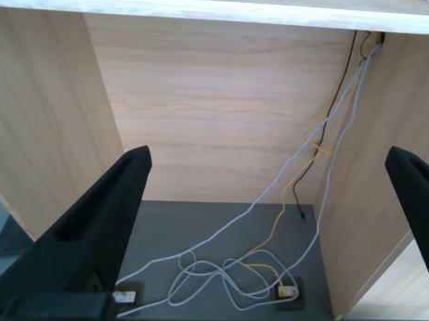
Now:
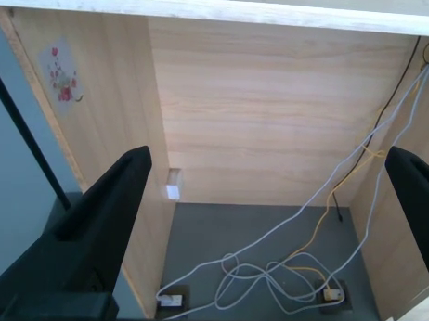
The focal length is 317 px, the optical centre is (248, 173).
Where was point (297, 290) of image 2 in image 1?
[251, 287]
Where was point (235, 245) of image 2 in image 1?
[194, 242]
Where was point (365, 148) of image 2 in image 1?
[314, 145]
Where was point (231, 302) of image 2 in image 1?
[184, 299]
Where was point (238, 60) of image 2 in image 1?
[179, 57]
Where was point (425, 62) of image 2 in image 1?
[363, 57]
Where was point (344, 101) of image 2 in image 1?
[291, 97]
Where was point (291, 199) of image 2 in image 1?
[250, 197]
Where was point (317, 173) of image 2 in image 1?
[275, 170]
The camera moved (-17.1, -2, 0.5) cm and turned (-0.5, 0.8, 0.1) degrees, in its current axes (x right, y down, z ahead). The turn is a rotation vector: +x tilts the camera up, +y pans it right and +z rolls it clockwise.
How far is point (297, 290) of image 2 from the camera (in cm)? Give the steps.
Same point in image 1: (251, 287)
Lens distortion: small
Without the rotation = (251, 287) rotated by (0.5, -0.8, -0.1) degrees = (247, 284)
Shift in x = 247 - 297 = -50 px
Pixels from centre = 247 - 248 = -1 px
Depth = (focal length * move right - pixels from centre * move ahead) / shift = (317 * (-17.1) - (-1) * 0.5) / (-50) = (-5420.7 - (-0.5)) / (-50) = -5420.2 / (-50) = 108.4 cm
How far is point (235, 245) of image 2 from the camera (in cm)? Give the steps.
Same point in image 1: (194, 242)
Lens distortion: small
Without the rotation = (194, 242) rotated by (0.5, -0.8, -0.1) degrees = (190, 239)
Shift in x = 190 - 235 = -45 px
Pixels from centre = 190 - 248 = -58 px
Depth = (focal length * move right - pixels from centre * move ahead) / shift = (317 * (-17.1) - (-58) * 0.5) / (-45) = (-5420.7 - (-29)) / (-45) = -5391.7 / (-45) = 119.8 cm
